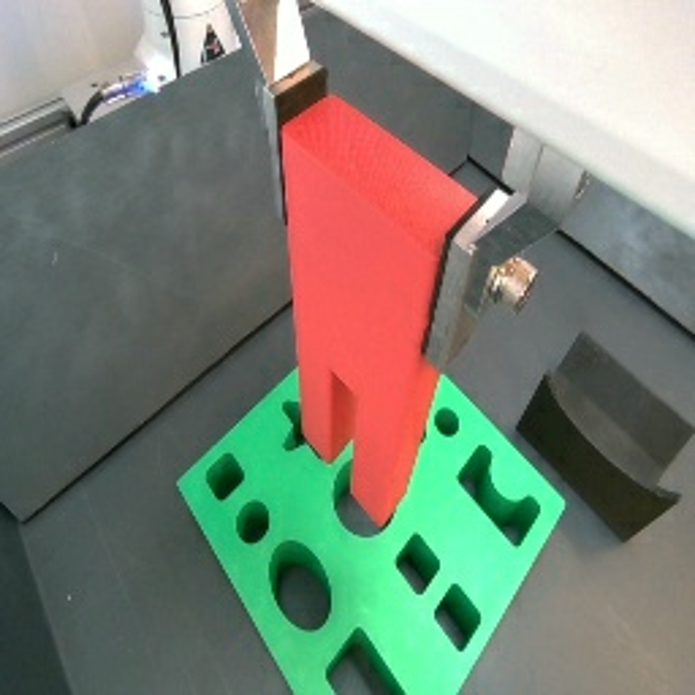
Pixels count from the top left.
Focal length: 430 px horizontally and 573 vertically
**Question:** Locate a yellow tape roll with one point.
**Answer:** No yellow tape roll visible

**Question:** Find a flat green board and give the pixel.
**Answer:** 370,585

